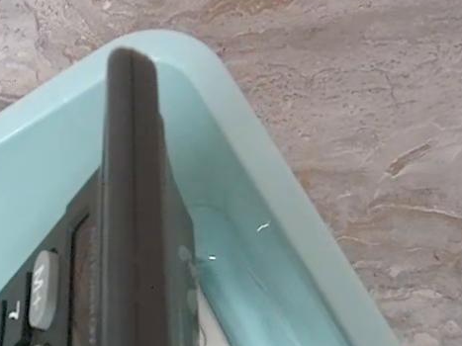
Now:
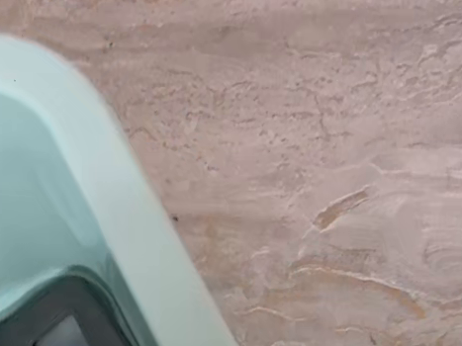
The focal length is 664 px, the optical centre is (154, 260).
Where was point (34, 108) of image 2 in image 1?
[181, 68]
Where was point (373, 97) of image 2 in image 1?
[434, 71]
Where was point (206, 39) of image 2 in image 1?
[298, 38]
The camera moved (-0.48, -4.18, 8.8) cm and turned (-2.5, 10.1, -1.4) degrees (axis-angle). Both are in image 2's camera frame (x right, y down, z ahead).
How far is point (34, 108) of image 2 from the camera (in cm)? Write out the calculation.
Same point in image 1: (181, 68)
Lens distortion: small, but non-square pixels can throw off triangulation
Depth by eye ≈ 12.8 cm
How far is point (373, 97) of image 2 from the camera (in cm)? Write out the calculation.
Same point in image 1: (434, 71)
Lens distortion: small, but non-square pixels can throw off triangulation
Depth by eye ≈ 28.1 cm
